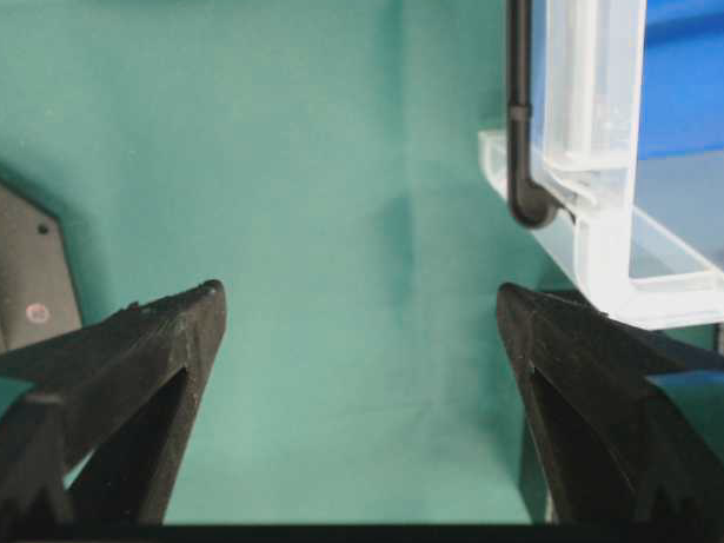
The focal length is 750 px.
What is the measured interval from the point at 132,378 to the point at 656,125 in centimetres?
33.8

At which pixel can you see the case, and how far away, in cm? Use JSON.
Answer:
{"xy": [600, 226], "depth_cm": 24.4}

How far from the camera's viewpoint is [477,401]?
456mm

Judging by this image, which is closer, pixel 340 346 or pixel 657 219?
pixel 657 219

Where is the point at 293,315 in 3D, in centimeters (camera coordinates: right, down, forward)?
(-3.8, 2.4, 41.8)

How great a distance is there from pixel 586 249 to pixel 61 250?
0.257 meters

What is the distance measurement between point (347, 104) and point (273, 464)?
8.72 inches

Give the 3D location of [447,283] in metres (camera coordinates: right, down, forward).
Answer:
(0.048, 0.007, 0.422)

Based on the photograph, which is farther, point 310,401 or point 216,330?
point 310,401

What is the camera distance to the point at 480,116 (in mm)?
387

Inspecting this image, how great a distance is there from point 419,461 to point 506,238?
152 millimetres

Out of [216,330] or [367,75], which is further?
[367,75]

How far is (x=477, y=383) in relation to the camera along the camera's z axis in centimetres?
45.0

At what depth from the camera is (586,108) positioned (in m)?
0.229

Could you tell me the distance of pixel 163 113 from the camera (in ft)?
1.207

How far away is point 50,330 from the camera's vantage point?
39.3 cm

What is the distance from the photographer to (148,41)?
1.166 ft

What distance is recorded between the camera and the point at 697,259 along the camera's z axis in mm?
276
